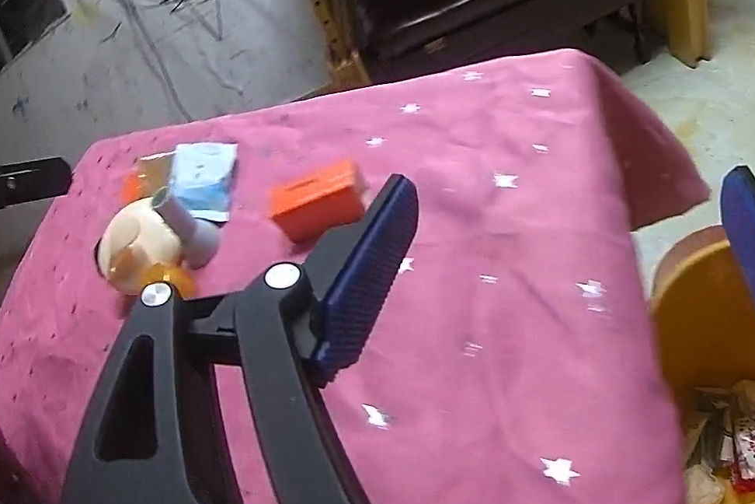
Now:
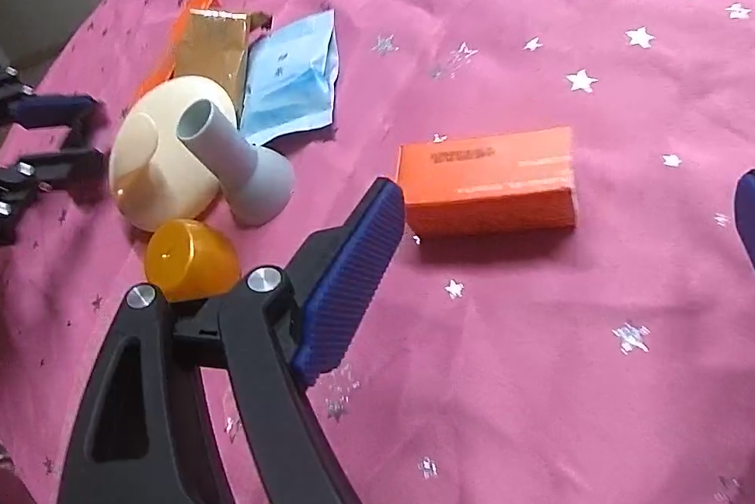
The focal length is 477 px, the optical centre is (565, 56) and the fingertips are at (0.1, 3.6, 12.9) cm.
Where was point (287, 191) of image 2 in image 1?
[217, 244]
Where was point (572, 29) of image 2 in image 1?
[373, 116]
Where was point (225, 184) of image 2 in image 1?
[183, 239]
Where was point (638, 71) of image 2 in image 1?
[408, 128]
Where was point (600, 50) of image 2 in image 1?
[388, 122]
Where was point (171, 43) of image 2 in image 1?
[132, 184]
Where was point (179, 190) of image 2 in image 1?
[155, 252]
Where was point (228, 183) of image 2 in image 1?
[184, 237]
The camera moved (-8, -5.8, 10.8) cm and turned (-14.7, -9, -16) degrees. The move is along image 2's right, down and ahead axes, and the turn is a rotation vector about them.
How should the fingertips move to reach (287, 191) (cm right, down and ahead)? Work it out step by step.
In image 1: (217, 244)
Lens distortion: large, but it has little effect on this depth
Without the rotation = (217, 244) rotated by (14.7, 9, 16) degrees = (314, 25)
Disparity in y = 25 - 191 = -166 px
Pixels from centre = 25 - 56 = -31 px
Depth = (focal length * move down - pixels from centre * move ahead) / disparity = (477 * (-5.8) - (-31) * 10.8) / (-166) = (-2766.6 - (-334.8)) / (-166) = -2431.8 / (-166) = 14.6 cm
Right of the camera ~ -10.0 cm
Down from the camera ~ 4.9 cm
From the fingertips = (right, down, depth) - fingertips = (-10.0, 4.9, 14.6) - (0.1, 3.6, 12.9) = (-10.1, 1.3, 1.7) cm
Between the fingers? no
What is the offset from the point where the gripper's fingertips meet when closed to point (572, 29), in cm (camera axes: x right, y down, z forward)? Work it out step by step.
In image 1: (373, 116)
Lens distortion: too large to triangulate
Depth ~ 20.6 cm
Right of the camera = (x - centre x) * depth / focal length = (572 - 565) * 20.6 / 477 = 0.3 cm
Down from the camera = (y - centre y) * depth / focal length = (29 - 56) * 20.6 / 477 = -1.2 cm
From the fingertips = (right, down, depth) - fingertips = (0.3, -1.2, 20.6) - (0.1, 3.6, 12.9) = (0.2, -4.8, 7.7) cm
Between the fingers? no
